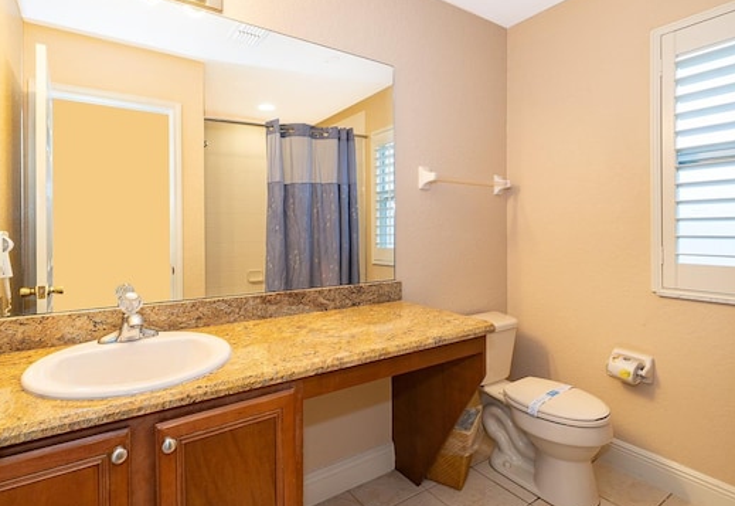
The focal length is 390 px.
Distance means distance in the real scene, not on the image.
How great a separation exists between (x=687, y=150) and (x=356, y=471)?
6.63 ft

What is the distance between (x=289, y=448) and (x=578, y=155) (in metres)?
1.93

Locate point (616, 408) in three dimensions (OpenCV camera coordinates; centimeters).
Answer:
(121, 76, 200)

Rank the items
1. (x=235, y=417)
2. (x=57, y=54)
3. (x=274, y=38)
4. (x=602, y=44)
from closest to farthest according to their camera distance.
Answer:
(x=235, y=417)
(x=57, y=54)
(x=274, y=38)
(x=602, y=44)

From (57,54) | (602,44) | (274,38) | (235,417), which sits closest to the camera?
(235,417)

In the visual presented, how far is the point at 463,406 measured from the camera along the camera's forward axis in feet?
5.45

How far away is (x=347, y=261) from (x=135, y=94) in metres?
1.06

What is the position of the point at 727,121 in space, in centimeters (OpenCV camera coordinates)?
(141, -52, 157)

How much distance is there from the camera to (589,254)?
204 cm

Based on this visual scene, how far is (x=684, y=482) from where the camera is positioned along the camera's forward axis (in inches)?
70.3

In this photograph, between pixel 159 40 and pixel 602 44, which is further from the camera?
pixel 602 44

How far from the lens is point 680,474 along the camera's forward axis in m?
1.80

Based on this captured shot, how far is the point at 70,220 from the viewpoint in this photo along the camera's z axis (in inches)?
47.3

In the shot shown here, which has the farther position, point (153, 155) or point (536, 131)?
point (536, 131)

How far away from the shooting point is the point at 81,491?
31.5 inches

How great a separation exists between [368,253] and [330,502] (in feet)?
3.63

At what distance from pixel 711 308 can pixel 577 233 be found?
0.61 metres

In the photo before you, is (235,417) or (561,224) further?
(561,224)

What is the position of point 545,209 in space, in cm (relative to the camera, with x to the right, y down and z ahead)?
(99, -25, 220)

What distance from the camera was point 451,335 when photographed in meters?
1.39

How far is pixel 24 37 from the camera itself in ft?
3.67

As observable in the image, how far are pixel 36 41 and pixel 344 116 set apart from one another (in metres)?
1.12

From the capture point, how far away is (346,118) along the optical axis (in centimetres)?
178
